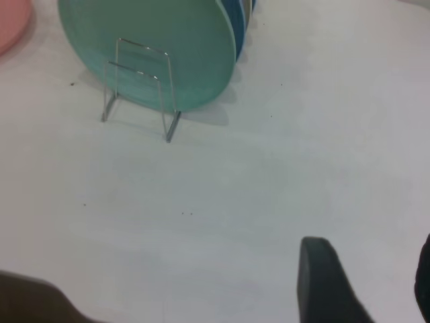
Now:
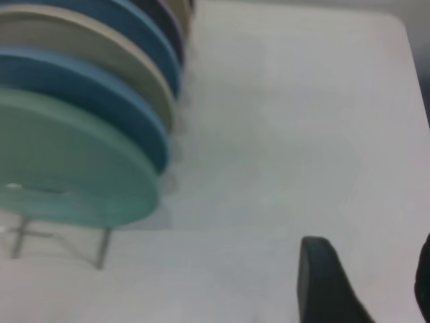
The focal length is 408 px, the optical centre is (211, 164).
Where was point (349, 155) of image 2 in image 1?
[383, 103]
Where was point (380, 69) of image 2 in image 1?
[417, 49]
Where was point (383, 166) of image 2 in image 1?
[410, 117]
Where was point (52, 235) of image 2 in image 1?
[134, 112]
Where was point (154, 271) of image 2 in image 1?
[211, 152]
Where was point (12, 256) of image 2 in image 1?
[102, 119]
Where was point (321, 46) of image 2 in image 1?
[370, 24]
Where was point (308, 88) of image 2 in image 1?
[355, 51]
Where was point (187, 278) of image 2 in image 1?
[237, 162]
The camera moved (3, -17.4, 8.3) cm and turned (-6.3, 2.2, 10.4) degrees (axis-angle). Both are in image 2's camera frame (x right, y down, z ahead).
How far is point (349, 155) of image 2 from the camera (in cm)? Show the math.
In image 1: (383, 103)
Lens distortion: small
Without the rotation = (383, 103) rotated by (6.3, -2.2, -10.4) degrees = (351, 28)
Shift in y = 28 - 155 = -127 px
Pixels from centre = 28 - 164 = -136 px
Depth = (focal length * move down - pixels from centre * move ahead) / shift = (408 * (-17.4) - (-136) * 8.3) / (-127) = (-7099.2 - (-1128.8)) / (-127) = -5970.4 / (-127) = 47.0 cm
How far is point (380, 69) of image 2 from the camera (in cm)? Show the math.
In image 1: (417, 49)
Lens distortion: small
Without the rotation = (417, 49) rotated by (6.3, -2.2, -10.4) degrees = (377, -34)
Shift in y = -34 - 69 = -103 px
Pixels from centre = -34 - 164 = -198 px
Depth = (focal length * move down - pixels from centre * move ahead) / shift = (408 * (-17.4) - (-198) * 8.3) / (-103) = (-7099.2 - (-1643.4)) / (-103) = -5455.8 / (-103) = 53.0 cm
